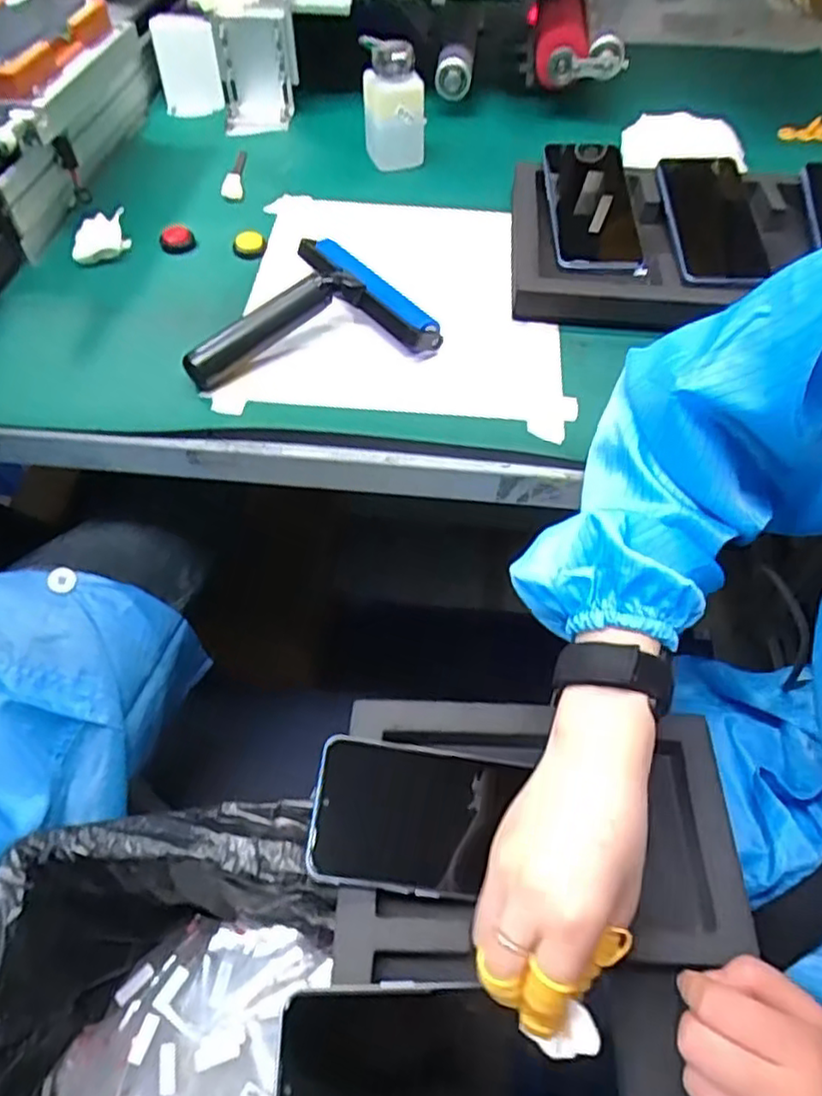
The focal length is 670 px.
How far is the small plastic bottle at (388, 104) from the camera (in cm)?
75.4
